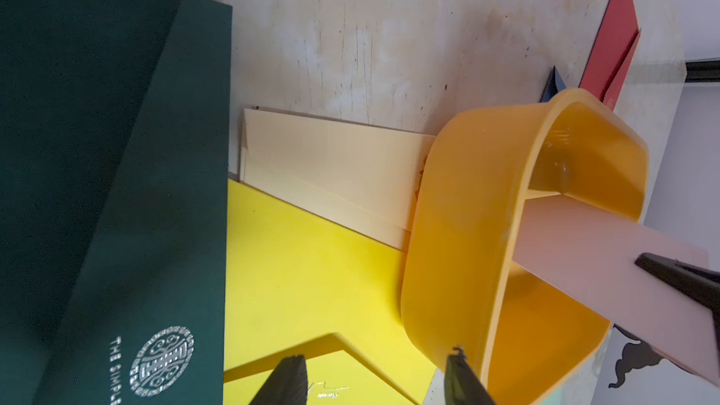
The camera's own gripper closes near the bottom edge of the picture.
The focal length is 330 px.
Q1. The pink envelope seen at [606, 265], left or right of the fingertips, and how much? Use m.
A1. 0.145 meters to the right

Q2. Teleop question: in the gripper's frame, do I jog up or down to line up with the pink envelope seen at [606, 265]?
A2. down

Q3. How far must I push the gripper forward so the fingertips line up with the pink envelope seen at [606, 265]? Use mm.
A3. approx. 96 millimeters

